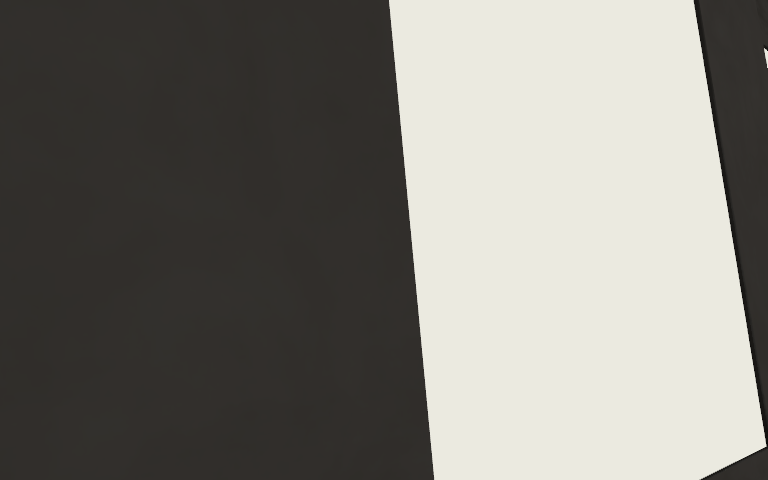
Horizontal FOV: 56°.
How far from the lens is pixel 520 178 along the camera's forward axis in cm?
165.6

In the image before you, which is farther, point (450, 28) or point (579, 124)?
point (579, 124)

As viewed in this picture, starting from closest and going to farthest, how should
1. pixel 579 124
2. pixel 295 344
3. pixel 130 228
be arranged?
1. pixel 130 228
2. pixel 295 344
3. pixel 579 124

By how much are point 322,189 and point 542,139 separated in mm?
777

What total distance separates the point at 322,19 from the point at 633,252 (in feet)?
3.906

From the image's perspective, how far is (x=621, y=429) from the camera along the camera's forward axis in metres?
1.798

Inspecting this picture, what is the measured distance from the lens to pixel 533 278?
1624 mm

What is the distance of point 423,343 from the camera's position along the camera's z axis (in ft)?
4.326

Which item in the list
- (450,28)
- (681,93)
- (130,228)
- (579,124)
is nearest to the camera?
(130,228)

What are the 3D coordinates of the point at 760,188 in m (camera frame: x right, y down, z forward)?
(1.523, -0.208, 2.931)

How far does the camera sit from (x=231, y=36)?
1092mm

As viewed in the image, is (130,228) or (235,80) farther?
(235,80)

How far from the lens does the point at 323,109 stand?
1207mm

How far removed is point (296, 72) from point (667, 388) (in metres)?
1.441

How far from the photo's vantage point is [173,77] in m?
1.006

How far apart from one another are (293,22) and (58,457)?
0.743 m

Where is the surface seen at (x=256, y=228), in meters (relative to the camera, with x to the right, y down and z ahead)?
(-0.187, -0.017, 1.065)

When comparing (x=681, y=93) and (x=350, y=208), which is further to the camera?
(x=681, y=93)

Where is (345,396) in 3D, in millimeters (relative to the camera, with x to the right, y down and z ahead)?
(-60, 245, 1134)

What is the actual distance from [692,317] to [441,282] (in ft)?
3.992

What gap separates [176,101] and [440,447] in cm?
74.9

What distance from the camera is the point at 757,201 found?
2.871 m

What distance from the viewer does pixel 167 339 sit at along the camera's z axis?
36.68 inches
